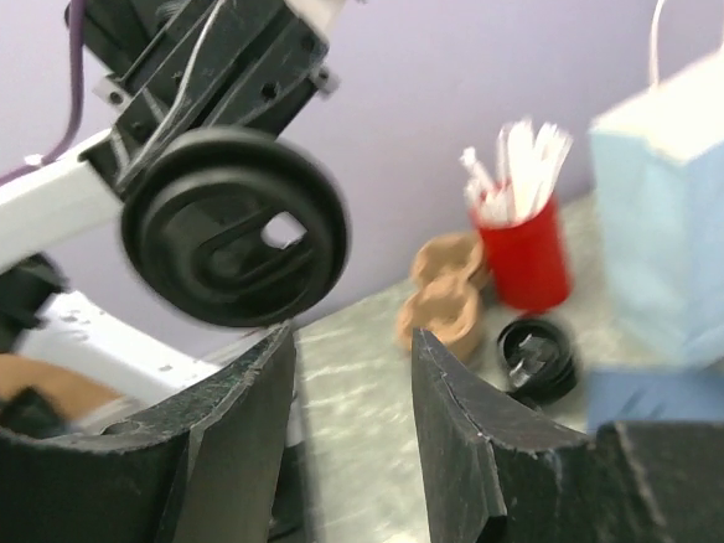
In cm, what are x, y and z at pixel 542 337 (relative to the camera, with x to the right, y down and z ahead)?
(20.2, 7.4, 54.1)

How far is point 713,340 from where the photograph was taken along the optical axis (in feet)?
1.584

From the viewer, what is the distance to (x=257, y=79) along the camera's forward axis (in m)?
0.222

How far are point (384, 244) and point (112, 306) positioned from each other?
462mm

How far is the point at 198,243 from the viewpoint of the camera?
7.09 inches

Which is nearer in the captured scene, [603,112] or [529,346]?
[529,346]

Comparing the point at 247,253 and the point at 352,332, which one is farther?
the point at 352,332

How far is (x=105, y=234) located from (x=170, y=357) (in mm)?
315

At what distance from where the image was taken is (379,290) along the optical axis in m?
0.868

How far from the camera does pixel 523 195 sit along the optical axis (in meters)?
0.611

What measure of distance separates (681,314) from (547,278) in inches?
7.19

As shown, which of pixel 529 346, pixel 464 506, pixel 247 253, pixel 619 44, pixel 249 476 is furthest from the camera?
pixel 619 44

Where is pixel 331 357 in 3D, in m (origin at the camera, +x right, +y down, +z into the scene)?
(-0.047, 0.134, 0.756)

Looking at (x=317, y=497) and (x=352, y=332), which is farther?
(x=352, y=332)

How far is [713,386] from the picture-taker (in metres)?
0.479

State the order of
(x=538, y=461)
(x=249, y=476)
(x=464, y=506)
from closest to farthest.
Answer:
(x=538, y=461) → (x=464, y=506) → (x=249, y=476)

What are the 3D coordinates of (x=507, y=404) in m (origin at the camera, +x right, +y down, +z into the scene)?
(0.026, 0.024, 0.087)

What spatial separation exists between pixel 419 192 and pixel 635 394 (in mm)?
434

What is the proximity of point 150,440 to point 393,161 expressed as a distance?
72.2 centimetres

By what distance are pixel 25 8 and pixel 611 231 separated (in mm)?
724

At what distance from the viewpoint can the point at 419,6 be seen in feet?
2.143

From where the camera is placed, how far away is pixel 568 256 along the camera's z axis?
71.8cm

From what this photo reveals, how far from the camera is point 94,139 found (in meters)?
0.350
